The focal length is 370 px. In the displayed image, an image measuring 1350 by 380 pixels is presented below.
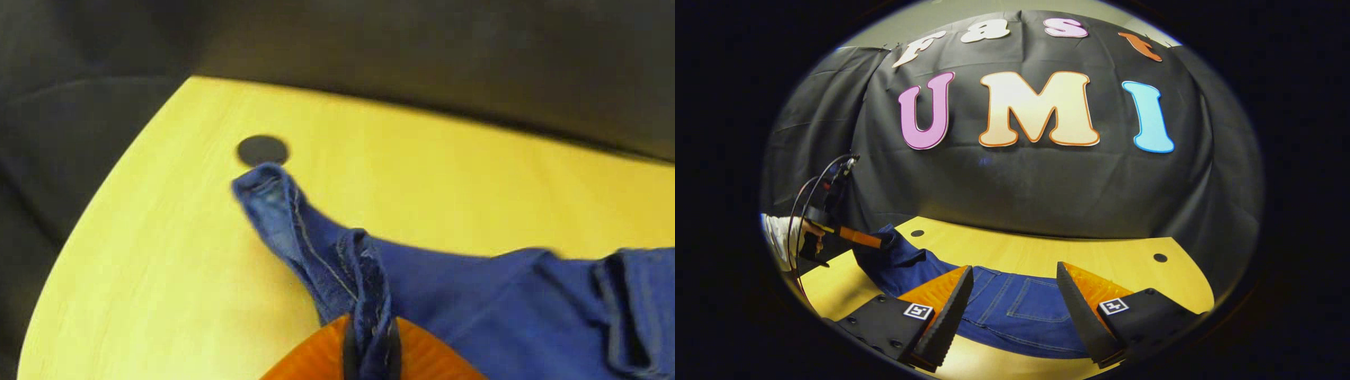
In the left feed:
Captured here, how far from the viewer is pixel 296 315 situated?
8.70 inches

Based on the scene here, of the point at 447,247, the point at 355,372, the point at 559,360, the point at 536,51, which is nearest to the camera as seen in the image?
the point at 355,372

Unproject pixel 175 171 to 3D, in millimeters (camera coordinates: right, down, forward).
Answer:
(-151, -18, 310)

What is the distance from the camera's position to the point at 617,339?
191 mm

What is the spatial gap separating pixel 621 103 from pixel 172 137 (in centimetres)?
58.5

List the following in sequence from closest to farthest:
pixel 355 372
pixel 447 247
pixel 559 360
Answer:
1. pixel 355 372
2. pixel 559 360
3. pixel 447 247

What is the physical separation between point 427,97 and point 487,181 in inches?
5.68

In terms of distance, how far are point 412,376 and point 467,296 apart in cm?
14.9

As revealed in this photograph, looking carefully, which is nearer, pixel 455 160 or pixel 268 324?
pixel 268 324

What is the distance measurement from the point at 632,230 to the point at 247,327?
1.391 ft

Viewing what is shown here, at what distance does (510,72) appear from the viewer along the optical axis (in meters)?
0.373

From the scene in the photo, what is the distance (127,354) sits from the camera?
0.176 m

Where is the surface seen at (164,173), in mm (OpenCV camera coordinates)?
(-159, -16, 305)

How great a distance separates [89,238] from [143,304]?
0.084 meters

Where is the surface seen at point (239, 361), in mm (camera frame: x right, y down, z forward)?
(-62, 117, 190)

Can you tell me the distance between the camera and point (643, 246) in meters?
0.304

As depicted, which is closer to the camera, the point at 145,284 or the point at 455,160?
the point at 145,284

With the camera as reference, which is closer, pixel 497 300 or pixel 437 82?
pixel 497 300

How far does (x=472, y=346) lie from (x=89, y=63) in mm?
539

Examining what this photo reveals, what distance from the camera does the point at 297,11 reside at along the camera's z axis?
1.078ft

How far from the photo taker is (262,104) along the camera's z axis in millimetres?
411

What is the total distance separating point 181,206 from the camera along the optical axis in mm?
278

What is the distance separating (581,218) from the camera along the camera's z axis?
33.0cm
